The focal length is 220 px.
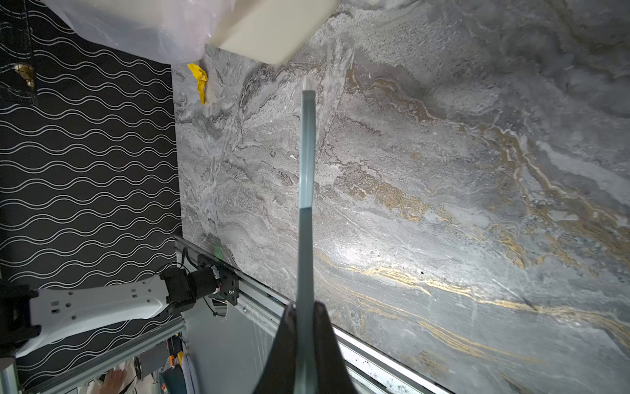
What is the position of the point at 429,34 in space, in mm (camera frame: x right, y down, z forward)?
(129, -150, 225)

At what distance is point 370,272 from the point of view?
0.29 metres

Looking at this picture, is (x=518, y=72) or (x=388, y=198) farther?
(x=388, y=198)

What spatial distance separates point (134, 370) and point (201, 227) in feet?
2.79

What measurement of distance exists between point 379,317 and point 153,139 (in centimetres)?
79.0

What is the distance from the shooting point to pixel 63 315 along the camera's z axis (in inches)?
13.14

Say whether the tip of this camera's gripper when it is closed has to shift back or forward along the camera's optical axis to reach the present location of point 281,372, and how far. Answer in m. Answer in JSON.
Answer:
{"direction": "back", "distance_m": 0.033}

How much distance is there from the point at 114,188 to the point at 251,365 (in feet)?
1.96

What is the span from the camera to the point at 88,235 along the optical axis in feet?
2.01

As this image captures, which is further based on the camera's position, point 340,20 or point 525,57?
point 340,20

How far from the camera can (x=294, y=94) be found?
1.163 ft

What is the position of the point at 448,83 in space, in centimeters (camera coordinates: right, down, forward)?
(14.4, -10.0, 21.8)

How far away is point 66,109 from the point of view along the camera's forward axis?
56.8 cm

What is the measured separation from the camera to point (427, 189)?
9.41 inches

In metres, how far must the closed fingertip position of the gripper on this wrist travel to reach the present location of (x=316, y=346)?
0.03

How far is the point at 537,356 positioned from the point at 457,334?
0.06m

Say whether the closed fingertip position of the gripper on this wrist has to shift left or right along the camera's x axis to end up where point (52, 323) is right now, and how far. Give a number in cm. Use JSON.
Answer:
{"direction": "left", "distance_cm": 36.5}

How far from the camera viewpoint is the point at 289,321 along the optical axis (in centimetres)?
8.1

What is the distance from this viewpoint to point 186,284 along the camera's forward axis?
0.50 metres

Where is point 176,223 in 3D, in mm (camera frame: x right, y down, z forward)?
(-451, 106, 783)

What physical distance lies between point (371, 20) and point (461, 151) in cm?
17.8

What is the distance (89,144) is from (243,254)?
0.53 m

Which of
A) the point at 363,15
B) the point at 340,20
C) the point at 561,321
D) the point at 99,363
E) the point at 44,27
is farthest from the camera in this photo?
the point at 99,363

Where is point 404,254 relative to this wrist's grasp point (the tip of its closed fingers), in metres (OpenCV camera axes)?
(0.120, 0.019, 0.166)

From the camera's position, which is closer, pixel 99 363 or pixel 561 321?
pixel 561 321

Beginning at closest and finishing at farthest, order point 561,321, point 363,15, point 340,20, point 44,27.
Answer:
1. point 561,321
2. point 363,15
3. point 340,20
4. point 44,27

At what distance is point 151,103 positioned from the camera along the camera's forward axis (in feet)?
2.32
